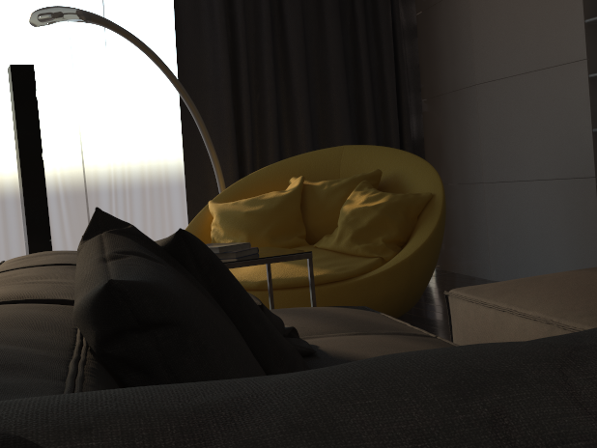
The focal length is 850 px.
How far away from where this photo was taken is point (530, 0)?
5.22 m

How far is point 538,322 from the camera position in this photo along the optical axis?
237 centimetres

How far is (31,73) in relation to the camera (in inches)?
115

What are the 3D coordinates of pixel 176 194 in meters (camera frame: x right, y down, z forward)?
(-0.87, -0.21, 6.31)

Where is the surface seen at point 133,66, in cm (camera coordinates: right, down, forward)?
(-114, -111, 613)

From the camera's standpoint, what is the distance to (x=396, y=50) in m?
6.75

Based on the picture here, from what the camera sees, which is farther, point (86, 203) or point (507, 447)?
point (86, 203)

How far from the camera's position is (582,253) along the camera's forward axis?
5.01 m

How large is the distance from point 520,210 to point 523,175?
0.81 feet

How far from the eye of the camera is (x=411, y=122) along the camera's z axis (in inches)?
268

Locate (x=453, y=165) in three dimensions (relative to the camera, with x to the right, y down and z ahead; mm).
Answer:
(1180, -446, 6389)

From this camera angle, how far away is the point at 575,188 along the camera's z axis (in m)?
5.01

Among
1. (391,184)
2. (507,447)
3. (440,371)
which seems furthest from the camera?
(391,184)

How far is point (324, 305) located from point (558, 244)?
198 centimetres

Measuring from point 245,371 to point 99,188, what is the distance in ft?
17.1

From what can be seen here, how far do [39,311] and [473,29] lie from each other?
510 centimetres

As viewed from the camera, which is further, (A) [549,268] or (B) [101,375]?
(A) [549,268]

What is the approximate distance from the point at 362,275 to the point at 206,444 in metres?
3.54

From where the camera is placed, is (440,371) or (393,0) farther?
(393,0)

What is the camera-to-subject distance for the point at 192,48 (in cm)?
602

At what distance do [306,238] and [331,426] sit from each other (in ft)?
13.7

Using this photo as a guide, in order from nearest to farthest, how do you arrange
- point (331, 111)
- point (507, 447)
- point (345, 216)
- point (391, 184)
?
point (507, 447) → point (345, 216) → point (391, 184) → point (331, 111)

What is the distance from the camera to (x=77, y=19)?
4.53 meters
